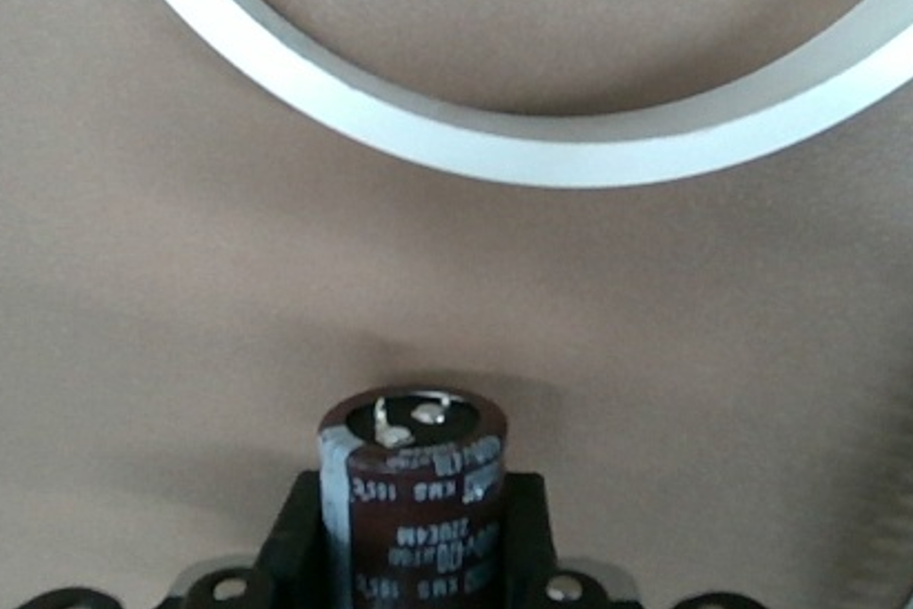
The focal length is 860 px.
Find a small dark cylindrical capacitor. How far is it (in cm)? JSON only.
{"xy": [412, 456], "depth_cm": 12.5}
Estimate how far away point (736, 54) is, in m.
0.15
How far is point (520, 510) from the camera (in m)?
0.14
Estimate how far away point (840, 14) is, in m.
0.15
